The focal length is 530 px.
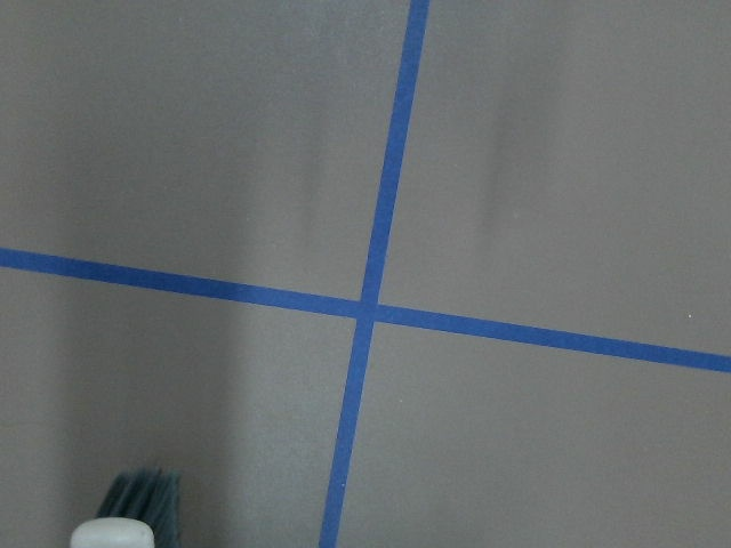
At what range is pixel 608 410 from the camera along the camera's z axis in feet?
1.03

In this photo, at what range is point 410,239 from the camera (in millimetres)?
294

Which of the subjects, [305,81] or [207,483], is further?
[207,483]

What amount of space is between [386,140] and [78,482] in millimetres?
258

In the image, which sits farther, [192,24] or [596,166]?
[596,166]

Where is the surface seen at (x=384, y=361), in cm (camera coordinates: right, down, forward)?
(1.0, 5.1, 30.1)

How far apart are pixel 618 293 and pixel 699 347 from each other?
0.202 feet

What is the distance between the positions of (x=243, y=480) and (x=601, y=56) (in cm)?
31.1

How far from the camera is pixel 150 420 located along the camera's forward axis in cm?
29.7

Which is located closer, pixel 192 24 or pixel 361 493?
pixel 192 24

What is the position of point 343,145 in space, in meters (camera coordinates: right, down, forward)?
(-0.013, -0.069, 0.286)

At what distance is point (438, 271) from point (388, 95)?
0.327ft

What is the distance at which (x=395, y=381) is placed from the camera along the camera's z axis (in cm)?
30.3

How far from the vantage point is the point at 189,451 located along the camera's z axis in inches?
11.81

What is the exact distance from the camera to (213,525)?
0.31 metres

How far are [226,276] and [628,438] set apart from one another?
255 mm

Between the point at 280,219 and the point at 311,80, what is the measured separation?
76mm

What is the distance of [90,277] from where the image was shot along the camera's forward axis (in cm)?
28.5

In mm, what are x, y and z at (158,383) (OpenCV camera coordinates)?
(-116, 62, 294)

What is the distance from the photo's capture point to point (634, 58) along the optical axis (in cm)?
29.0

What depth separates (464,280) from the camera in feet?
0.98
